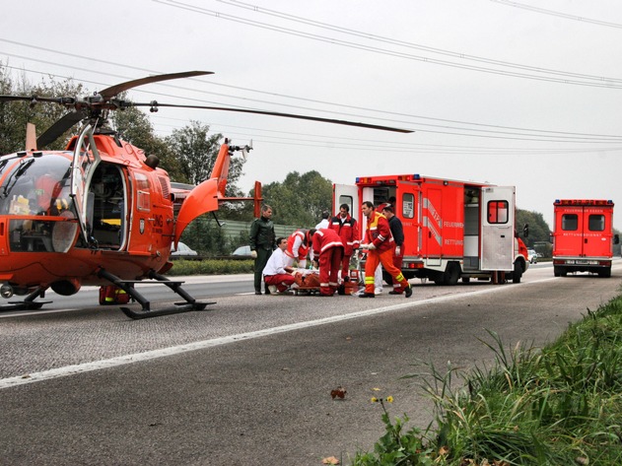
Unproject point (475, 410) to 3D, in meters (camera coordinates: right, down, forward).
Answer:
(0.84, 0.90, 3.70)

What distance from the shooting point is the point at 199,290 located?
1991cm

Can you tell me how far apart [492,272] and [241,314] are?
1323 cm

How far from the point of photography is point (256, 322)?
9969mm

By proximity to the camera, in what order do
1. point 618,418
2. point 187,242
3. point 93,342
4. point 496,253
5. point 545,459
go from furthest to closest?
point 187,242 → point 496,253 → point 93,342 → point 618,418 → point 545,459

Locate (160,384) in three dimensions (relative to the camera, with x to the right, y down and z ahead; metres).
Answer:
(-1.15, 1.16, 5.59)

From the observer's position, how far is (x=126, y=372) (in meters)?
6.05

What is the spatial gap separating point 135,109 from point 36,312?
3992cm

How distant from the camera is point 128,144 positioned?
12.0m

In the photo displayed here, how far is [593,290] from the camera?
19.2m

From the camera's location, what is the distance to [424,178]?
67.0 ft

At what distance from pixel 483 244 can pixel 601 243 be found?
10.2 m

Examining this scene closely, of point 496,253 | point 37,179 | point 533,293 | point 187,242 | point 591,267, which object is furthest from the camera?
point 187,242

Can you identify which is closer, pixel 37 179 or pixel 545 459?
pixel 545 459

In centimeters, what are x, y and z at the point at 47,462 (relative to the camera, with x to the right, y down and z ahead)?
(-131, 115, 365)

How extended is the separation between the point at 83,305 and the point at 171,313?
3012 mm

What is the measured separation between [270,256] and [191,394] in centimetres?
1145

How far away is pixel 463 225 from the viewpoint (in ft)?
73.4

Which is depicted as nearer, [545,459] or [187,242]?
[545,459]

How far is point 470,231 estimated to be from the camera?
22950 millimetres

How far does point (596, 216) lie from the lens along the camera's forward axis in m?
30.5

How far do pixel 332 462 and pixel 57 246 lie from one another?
732 centimetres

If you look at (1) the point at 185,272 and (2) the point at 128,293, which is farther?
(1) the point at 185,272
